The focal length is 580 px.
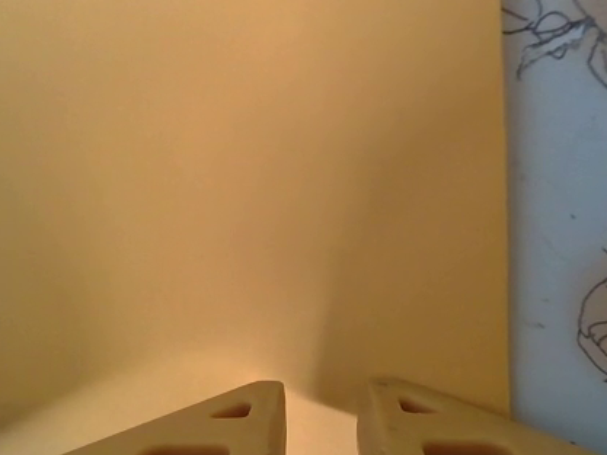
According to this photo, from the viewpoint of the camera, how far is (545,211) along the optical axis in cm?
6.8

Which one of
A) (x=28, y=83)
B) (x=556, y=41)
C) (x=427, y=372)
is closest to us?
(x=556, y=41)

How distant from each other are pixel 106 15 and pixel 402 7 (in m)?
0.056

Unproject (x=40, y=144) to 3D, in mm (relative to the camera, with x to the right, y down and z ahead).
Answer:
(-53, -17, 117)

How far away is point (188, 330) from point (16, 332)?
5.0 cm

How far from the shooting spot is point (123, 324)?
12.0cm

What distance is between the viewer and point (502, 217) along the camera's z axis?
7.0 cm

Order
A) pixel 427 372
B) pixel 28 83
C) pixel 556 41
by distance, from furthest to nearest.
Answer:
pixel 28 83, pixel 427 372, pixel 556 41

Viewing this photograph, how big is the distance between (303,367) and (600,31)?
66 mm

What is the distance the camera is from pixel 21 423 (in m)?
0.123

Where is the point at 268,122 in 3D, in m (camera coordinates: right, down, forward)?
(-0.005, -0.016, 0.086)

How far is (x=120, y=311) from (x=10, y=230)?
1.29 inches

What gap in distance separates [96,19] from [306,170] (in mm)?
49

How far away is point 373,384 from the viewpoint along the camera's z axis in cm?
8.9

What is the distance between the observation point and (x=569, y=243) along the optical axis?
6.7 cm

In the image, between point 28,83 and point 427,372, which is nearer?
point 427,372

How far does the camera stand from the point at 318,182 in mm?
84

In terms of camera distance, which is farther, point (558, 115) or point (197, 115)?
point (197, 115)

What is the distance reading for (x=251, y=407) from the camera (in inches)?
3.23

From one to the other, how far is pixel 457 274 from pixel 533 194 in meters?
0.015

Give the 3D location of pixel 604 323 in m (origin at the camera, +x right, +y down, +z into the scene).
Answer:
(0.036, 0.012, 0.068)

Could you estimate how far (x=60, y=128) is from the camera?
4.45 inches

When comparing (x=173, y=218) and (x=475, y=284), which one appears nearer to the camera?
(x=475, y=284)
